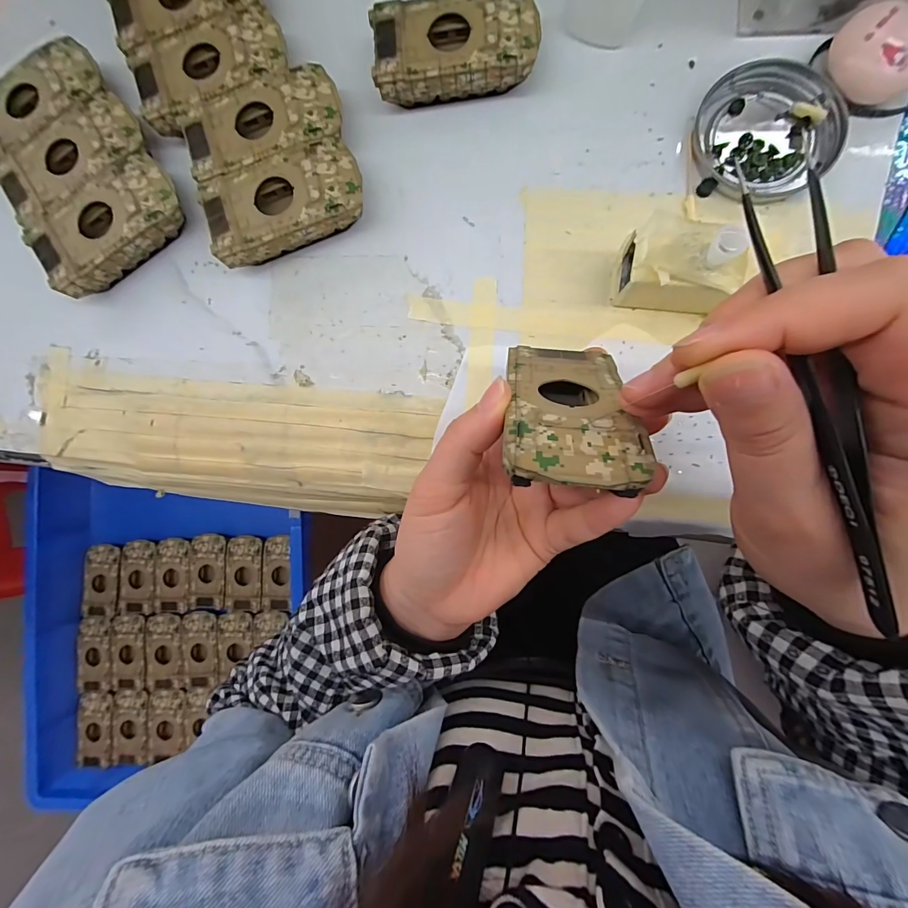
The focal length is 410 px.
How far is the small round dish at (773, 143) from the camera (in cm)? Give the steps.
Edge pixels: (692, 130), (848, 130)
Real span: about 9.1 cm
Span in pixels = 848 - 692 = 156 px
Distance from the camera = focal length * real span / span in pixels = 410 * 9.1 / 156 = 23.9 cm
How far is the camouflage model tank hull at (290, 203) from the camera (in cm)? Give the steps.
Edge pixels: (209, 234), (361, 176)
Real span: about 10.2 cm
Span in pixels = sqrt((361 - 209)^2 + (234 - 176)^2) = 163 px
Distance from the camera = focal length * real span / span in pixels = 410 * 10.2 / 163 = 25.7 cm
